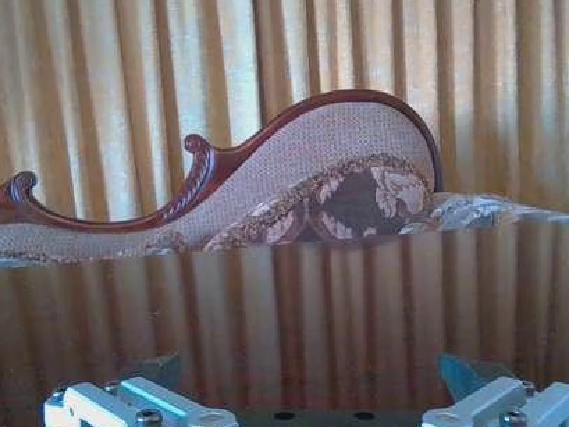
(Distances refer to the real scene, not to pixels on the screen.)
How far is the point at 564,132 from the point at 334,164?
1.425 m

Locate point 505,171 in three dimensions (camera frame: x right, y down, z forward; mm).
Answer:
(986, -185, 2431)

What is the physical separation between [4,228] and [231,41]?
3.719 feet

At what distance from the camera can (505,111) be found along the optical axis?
239.6 centimetres

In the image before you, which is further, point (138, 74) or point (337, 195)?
point (138, 74)

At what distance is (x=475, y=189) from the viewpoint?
95.38 inches

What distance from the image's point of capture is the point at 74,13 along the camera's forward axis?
219.7cm

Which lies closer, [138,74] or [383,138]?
[383,138]

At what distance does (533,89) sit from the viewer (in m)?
2.412

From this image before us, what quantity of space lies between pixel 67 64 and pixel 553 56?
81.43 inches

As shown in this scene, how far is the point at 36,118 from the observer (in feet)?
7.300

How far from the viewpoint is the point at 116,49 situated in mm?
2213

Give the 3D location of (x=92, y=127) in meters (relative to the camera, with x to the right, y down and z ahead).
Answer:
(-0.794, -0.356, 2.265)

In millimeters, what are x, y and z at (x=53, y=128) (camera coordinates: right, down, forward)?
(-947, -347, 2242)

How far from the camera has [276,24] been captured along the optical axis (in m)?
2.294

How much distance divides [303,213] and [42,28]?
55.69 inches

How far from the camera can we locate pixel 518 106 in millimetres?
2395

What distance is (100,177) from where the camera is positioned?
230.3 cm

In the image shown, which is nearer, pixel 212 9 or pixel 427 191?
pixel 427 191

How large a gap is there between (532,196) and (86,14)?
2.050 m

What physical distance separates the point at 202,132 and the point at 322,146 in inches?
28.34
